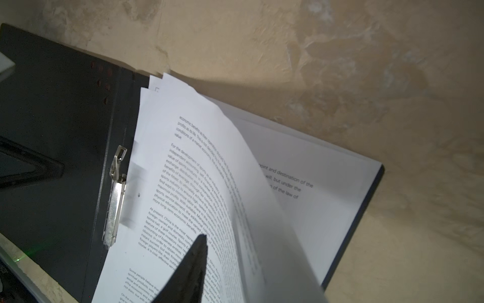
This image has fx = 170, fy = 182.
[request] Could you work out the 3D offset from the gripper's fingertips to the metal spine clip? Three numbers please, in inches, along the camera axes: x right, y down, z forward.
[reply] -5.0, -0.7, 3.4
